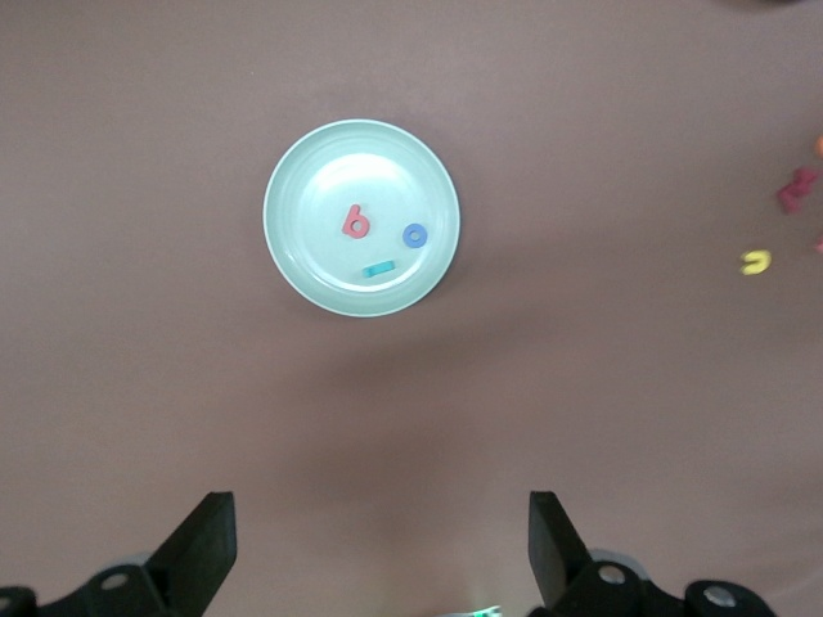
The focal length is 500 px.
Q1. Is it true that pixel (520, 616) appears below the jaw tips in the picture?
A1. Yes.

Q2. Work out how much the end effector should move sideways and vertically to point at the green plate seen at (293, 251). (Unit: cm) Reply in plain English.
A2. Adjust 11.7 cm to the left and 9.6 cm up.

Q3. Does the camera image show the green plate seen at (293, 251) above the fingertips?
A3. Yes.

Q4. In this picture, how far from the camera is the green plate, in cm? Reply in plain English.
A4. Maybe 51.8 cm.

